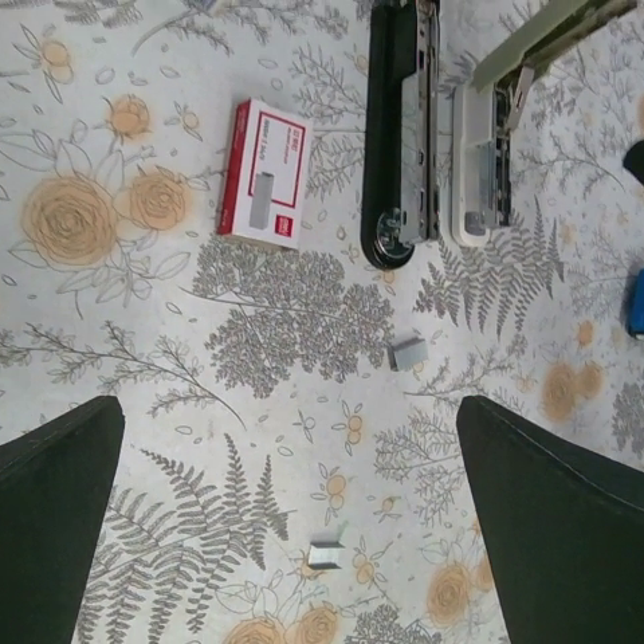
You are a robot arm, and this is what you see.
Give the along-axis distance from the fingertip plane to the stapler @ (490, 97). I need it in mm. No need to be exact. 252mm
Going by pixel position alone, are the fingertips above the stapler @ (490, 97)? no
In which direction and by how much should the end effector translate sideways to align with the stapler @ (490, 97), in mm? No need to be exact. 117mm right
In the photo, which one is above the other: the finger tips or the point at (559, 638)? the finger tips
